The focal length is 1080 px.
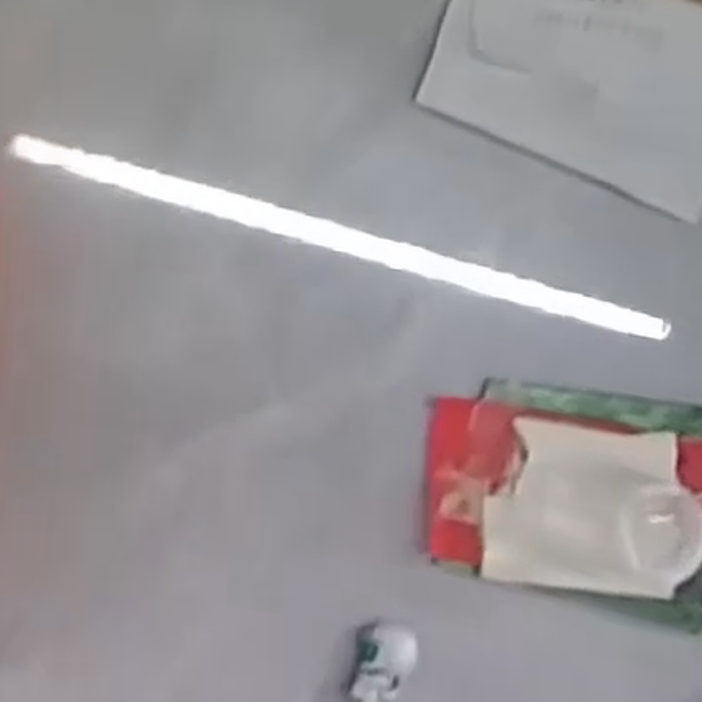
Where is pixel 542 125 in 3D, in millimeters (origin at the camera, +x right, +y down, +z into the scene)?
(58, -70, 340)

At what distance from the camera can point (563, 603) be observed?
34.7 cm

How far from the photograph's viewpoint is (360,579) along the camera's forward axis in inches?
13.16

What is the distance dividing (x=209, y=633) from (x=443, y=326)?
0.113 metres

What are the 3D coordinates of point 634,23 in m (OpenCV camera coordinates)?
(0.087, -0.103, 0.343)

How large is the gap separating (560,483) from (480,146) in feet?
0.340

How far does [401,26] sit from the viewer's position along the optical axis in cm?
32.0

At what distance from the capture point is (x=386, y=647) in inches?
12.85

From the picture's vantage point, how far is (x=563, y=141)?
1.123 feet

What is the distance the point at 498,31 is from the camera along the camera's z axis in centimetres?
33.1

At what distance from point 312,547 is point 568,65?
166 mm

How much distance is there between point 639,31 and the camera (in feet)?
1.128

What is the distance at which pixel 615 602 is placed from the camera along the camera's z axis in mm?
352

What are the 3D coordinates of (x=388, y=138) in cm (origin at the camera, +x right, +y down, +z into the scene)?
(1.1, -6.5, 32.8)

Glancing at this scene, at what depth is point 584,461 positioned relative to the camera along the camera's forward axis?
345 millimetres
